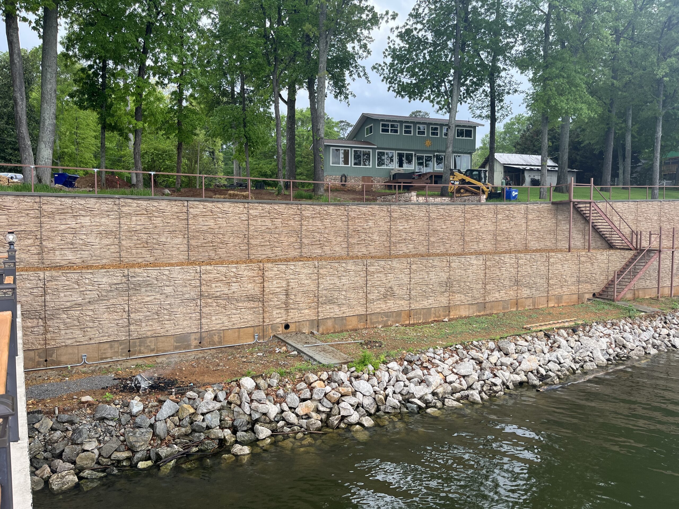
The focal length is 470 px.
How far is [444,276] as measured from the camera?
1953 centimetres

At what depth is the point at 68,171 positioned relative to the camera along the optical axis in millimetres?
38406

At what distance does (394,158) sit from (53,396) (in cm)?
3555

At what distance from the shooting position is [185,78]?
83.4 feet

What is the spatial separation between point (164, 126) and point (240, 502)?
25.5 metres

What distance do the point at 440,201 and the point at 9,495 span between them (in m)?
25.5

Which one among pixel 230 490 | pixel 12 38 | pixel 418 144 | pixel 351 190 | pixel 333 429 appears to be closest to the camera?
pixel 230 490

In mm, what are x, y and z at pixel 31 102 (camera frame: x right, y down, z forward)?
(-25626, -12642, 39094)

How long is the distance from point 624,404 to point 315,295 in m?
10.1

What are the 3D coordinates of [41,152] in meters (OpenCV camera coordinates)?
(-11.98, -4.11, 18.91)

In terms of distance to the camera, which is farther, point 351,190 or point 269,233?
point 351,190

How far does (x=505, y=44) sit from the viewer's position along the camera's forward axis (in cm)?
3366

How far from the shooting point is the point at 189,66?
2531 centimetres

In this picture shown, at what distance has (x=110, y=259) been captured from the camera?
16.2m

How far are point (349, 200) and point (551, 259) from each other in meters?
10.6

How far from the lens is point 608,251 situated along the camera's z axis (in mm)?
24688

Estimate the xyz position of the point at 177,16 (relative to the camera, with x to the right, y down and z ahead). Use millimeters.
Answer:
(-8370, -12292, 24234)

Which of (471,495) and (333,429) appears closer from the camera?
(471,495)

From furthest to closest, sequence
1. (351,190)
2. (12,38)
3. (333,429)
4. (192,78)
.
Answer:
(351,190) > (192,78) > (12,38) > (333,429)

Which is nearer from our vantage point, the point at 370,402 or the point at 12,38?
the point at 370,402

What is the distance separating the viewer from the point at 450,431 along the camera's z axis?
465 inches

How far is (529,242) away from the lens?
25.7 meters

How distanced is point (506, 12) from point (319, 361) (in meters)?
30.5
